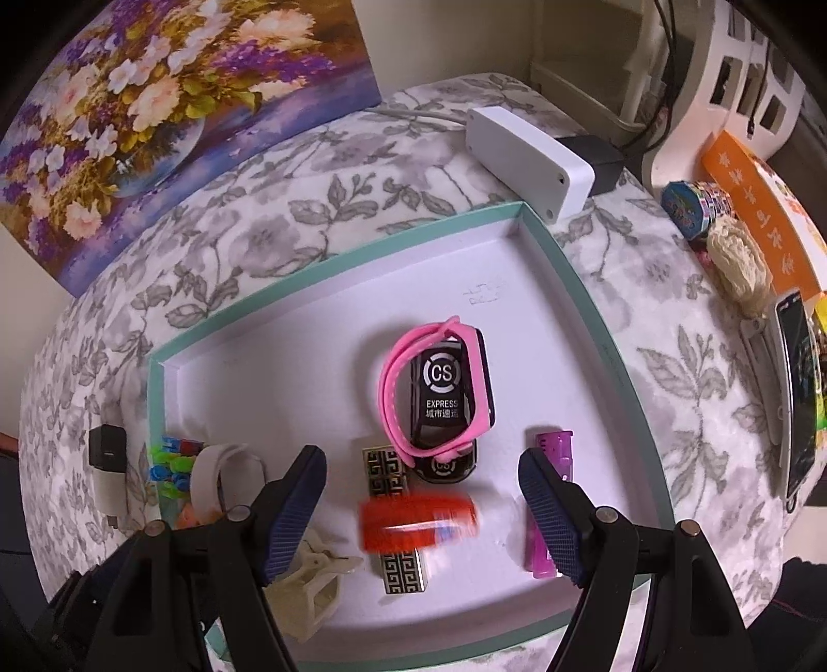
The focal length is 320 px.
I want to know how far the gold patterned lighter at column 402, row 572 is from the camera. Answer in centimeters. 13.3cm or so.
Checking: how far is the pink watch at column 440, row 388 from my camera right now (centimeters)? 14.5cm, roughly.
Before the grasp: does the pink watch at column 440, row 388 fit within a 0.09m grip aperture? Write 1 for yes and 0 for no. 1
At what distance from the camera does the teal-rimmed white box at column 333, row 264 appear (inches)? The camera is 7.1in from the teal-rimmed white box at column 333, row 264.
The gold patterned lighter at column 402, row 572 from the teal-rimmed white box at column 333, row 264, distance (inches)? My estimate is 6.9in.
